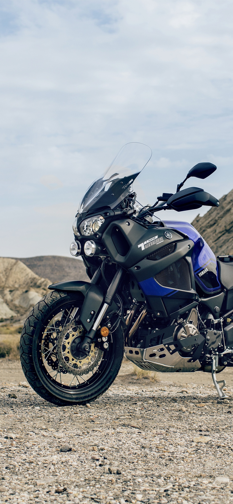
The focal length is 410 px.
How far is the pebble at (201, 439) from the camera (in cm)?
352.5
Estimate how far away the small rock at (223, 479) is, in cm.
271.1
